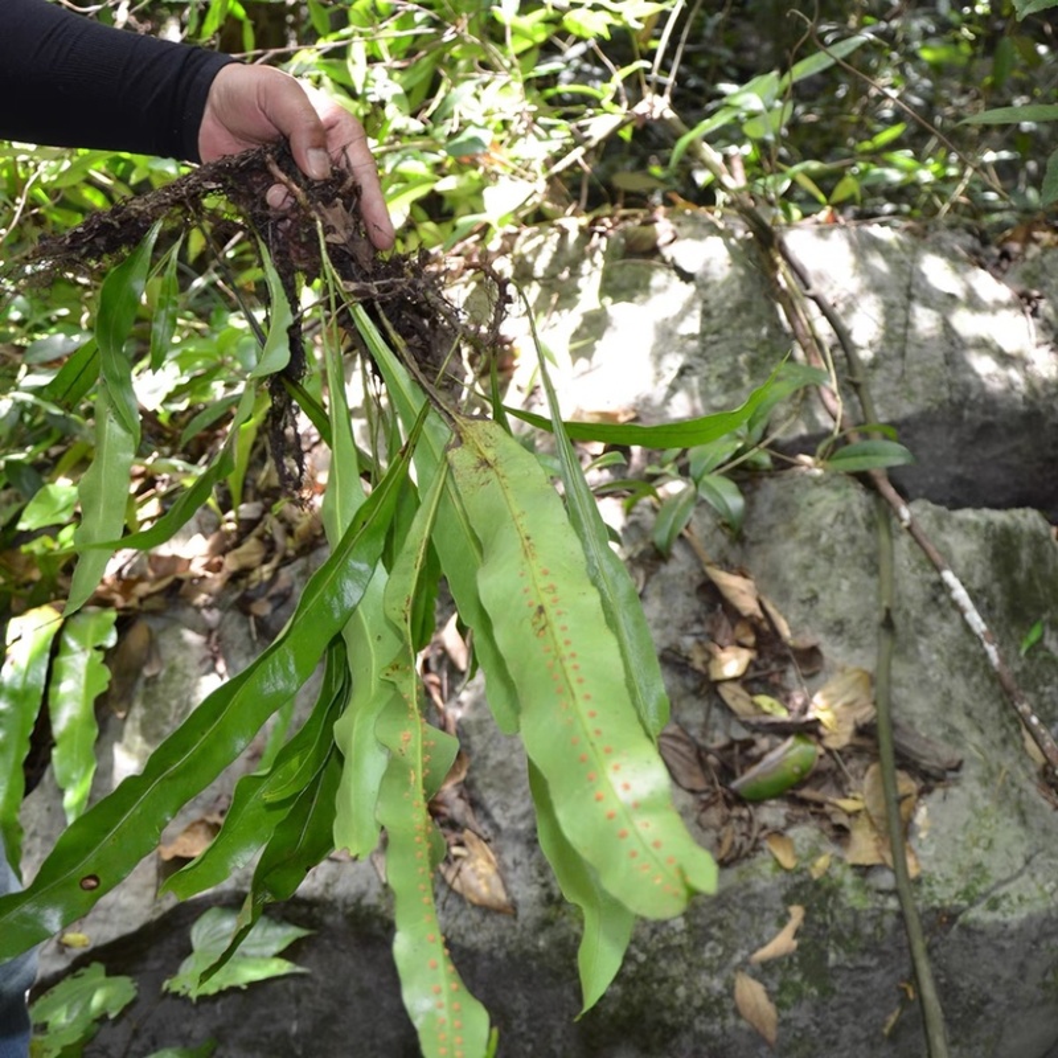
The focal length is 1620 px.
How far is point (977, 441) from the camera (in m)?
1.56
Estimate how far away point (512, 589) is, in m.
0.80
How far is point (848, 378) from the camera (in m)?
1.54
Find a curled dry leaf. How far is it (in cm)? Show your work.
Pixel: (876, 823)
Opposite edges: (873, 865), (880, 766)
Apparent size = √((880 - 873)² + (865 - 766)²) = 99 px
Actual size ≈ 7.7 cm
Distance = focal length · actual size / apparent size = 1620 · 7.7 / 99 = 126.0 cm
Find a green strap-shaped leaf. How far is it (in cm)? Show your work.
Pixel: (357, 638)
Opposite edges: (325, 320), (369, 852)
Apparent size = √((369 - 325)² + (852 - 320)²) = 534 px
Actual size ≈ 28.2 cm
Distance = focal length · actual size / apparent size = 1620 · 28.2 / 534 = 85.6 cm
